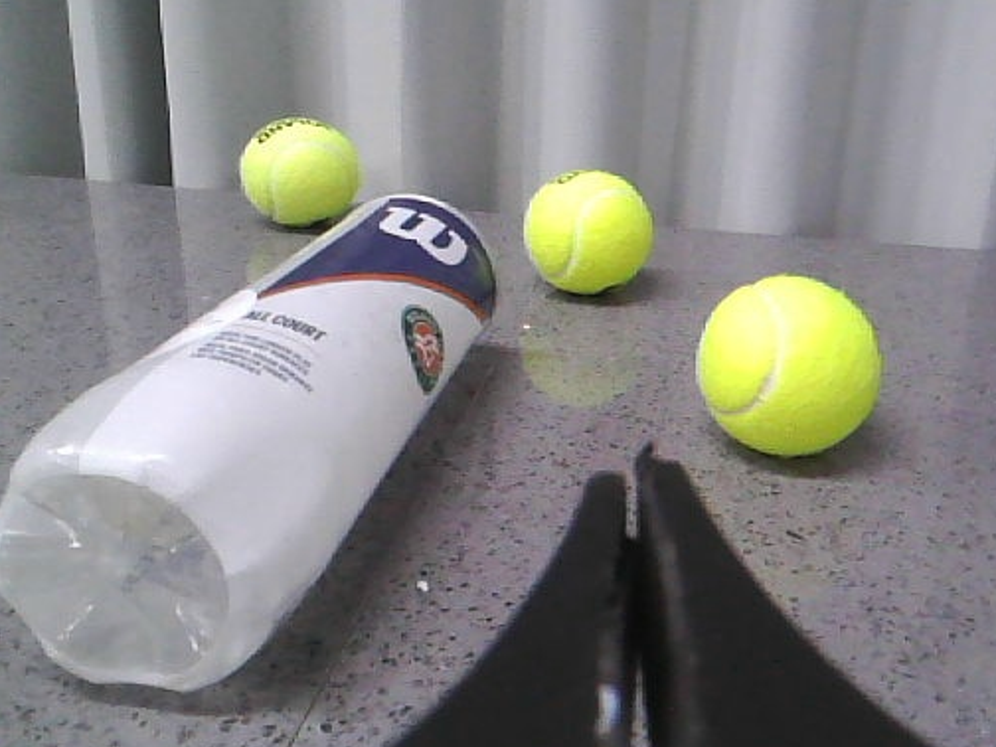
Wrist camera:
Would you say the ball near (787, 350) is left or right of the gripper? right
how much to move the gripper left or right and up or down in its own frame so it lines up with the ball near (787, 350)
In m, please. right: 0.053 m, down: 0.072 m
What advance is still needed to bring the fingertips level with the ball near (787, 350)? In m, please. 0.208 m
